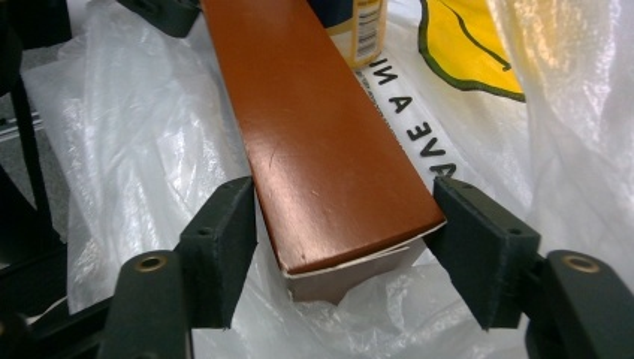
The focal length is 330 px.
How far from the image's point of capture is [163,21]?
0.18 meters

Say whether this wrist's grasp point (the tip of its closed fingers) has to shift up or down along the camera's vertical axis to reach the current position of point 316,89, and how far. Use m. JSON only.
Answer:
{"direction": "up", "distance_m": 0.039}

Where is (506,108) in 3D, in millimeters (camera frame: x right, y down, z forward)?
(102, -38, 174)

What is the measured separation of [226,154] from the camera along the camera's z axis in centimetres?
16.7

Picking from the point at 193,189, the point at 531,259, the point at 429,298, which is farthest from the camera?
the point at 193,189

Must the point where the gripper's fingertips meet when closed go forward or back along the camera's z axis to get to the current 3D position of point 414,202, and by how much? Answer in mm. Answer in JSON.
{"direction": "back", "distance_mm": 25}

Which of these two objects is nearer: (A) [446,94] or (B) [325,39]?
(B) [325,39]

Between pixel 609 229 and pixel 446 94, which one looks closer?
pixel 609 229

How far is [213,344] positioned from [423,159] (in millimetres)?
125

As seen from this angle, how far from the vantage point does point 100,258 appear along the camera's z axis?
5.43 inches

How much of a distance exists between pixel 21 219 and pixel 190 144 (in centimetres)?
29.3

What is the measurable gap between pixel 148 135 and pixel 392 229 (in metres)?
0.14

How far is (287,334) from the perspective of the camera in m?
0.12

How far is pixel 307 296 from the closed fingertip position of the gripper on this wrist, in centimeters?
3.7

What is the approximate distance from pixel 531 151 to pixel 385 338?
121 mm

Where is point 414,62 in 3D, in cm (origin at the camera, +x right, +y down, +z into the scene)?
(6.3, -7.5, 20.6)

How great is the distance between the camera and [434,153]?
0.17 metres

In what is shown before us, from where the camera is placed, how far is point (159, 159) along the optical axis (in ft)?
0.54

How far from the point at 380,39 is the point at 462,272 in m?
0.15

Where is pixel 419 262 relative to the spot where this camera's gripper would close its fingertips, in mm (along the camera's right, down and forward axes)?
(31, 25, 12)

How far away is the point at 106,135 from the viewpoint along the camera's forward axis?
17.0 centimetres

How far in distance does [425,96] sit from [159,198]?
0.15m

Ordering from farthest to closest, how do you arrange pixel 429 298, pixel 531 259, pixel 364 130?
pixel 429 298
pixel 364 130
pixel 531 259

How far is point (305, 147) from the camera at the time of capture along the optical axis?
0.10 metres

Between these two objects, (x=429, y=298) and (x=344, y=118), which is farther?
(x=429, y=298)

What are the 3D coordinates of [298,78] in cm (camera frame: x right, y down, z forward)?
(-0.7, -3.7, 11.9)

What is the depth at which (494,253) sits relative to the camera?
0.07m
